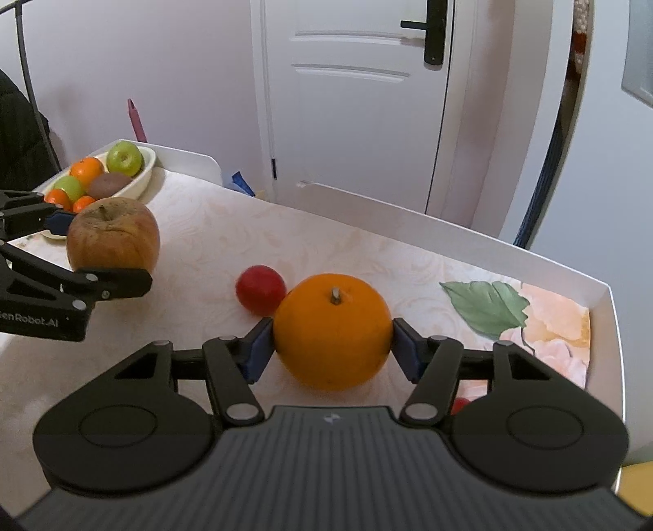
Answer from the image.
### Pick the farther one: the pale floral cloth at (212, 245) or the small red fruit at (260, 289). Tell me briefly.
The pale floral cloth, by depth.

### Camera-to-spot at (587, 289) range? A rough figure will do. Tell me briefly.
169 mm.

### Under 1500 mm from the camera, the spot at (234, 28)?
Yes

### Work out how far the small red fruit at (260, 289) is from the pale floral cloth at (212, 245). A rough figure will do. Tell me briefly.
approx 90 mm

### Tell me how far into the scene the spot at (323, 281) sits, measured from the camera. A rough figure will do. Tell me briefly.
132 mm or so.

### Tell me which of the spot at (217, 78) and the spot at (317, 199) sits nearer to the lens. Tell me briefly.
It's the spot at (317, 199).

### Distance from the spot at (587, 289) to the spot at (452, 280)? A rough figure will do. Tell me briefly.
Roughly 113 mm in a straight line.

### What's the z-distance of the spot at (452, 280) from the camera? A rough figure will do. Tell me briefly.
About 213 mm from the camera.

